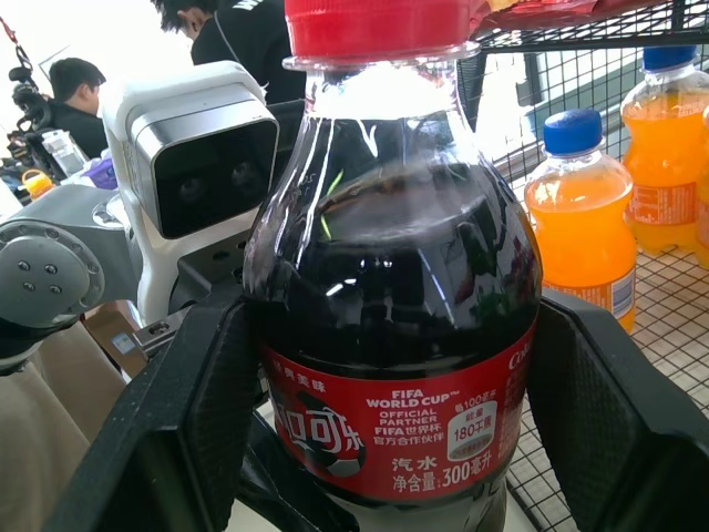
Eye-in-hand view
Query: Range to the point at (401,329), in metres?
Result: That's 0.067 metres.
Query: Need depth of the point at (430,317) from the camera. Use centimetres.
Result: 6.7 centimetres, roughly.
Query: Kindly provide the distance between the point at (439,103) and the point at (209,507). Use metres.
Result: 0.071 metres or so.
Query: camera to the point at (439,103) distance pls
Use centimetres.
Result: It's roughly 7.1 centimetres from the lens.
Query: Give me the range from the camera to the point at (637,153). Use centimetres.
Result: Approximately 32.8 centimetres.
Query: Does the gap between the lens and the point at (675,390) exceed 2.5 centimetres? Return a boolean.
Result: True
